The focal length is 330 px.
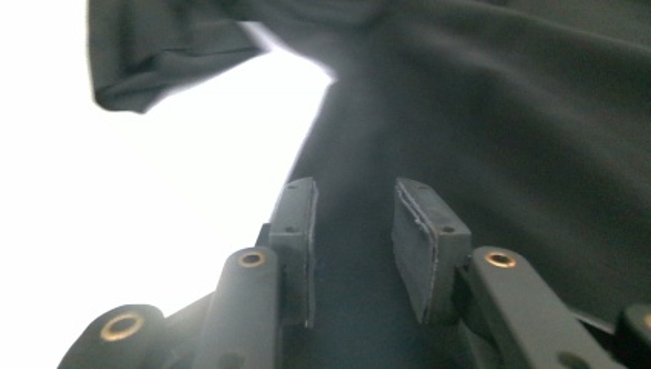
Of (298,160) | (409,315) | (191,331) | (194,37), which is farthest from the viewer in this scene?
(194,37)

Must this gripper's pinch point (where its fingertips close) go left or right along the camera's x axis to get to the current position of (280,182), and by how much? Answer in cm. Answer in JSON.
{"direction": "left", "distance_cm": 2.6}

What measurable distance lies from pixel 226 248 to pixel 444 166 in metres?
0.090

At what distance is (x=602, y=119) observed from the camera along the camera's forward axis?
0.126 meters

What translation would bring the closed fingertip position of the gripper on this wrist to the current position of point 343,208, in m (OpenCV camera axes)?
(-0.002, 0.000, 0.007)

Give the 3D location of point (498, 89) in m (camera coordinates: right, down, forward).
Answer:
(0.073, -0.040, 0.139)

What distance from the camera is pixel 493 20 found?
162 mm

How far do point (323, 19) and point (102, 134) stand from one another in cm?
12.3

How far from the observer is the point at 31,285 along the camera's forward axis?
12.9 cm

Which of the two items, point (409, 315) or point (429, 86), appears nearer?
point (409, 315)

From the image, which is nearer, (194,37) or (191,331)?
(191,331)

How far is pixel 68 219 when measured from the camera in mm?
140

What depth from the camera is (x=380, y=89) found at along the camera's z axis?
6.12 inches

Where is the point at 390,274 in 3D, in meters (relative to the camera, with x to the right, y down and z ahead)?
(0.020, 0.027, 0.101)

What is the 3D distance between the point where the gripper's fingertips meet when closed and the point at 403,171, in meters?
0.031

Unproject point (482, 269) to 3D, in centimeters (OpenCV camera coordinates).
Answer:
(3.1, 1.6, 6.4)

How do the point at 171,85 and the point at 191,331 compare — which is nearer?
the point at 191,331

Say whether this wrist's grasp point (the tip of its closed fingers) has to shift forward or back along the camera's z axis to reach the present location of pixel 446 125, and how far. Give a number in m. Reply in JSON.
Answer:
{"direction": "forward", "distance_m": 0.028}

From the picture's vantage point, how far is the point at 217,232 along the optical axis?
13.1 centimetres

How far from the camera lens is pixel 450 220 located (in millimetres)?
75

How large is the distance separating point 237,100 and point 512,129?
4.66 inches

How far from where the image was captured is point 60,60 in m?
0.186

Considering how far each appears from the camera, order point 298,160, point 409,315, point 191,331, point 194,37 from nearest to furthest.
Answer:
point 191,331, point 409,315, point 298,160, point 194,37

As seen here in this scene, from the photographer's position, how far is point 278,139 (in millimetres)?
137

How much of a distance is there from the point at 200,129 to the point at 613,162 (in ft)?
0.524

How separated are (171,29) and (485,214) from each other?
176mm

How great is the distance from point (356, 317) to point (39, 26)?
250 mm
